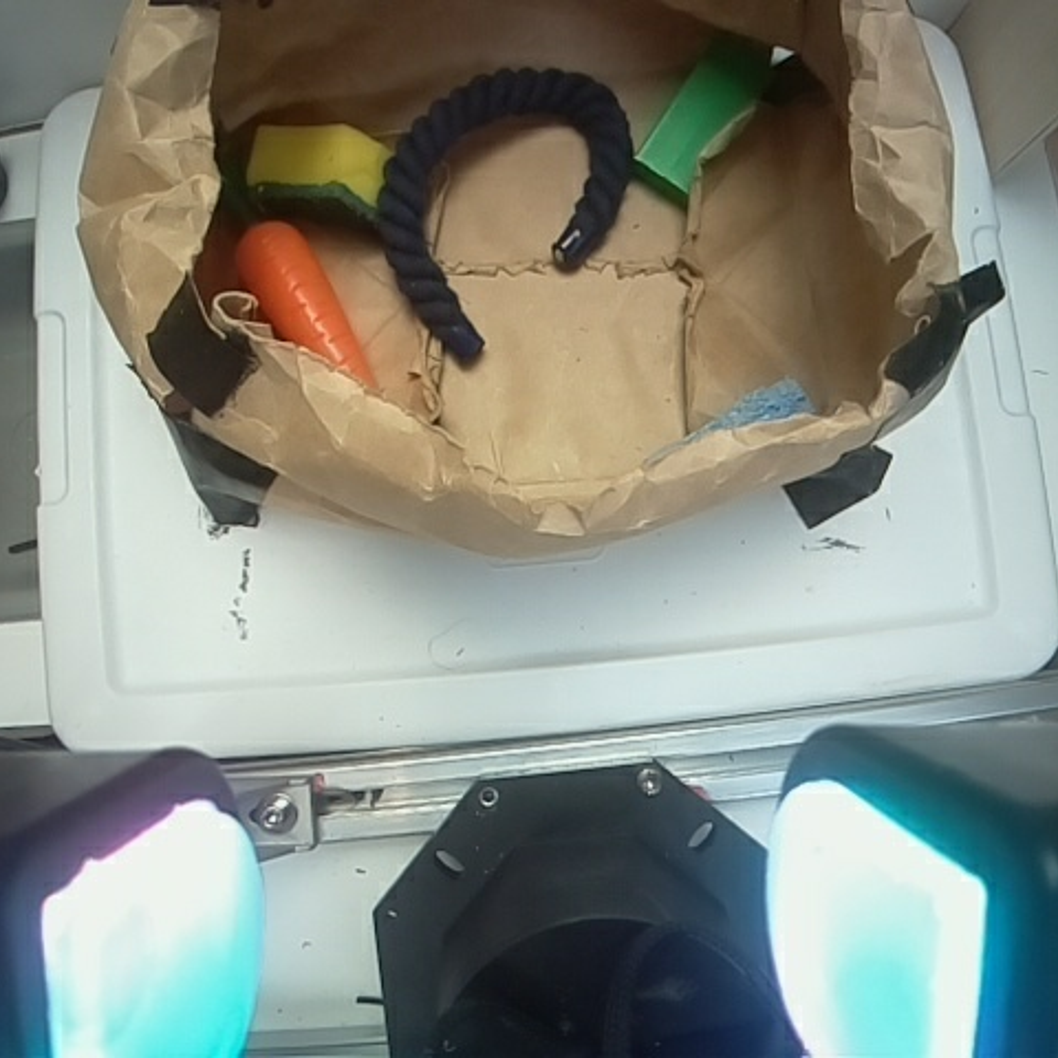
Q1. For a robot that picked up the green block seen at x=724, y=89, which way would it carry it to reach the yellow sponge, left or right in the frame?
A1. Left

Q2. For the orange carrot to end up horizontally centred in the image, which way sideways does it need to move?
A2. Right

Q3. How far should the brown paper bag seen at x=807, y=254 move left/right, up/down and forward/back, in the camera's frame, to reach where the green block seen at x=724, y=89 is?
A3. Left 3.6 cm, up 6.4 cm and back 0.9 cm

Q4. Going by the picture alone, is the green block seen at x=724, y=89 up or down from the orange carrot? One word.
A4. Up

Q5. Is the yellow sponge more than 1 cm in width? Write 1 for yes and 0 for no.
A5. 1

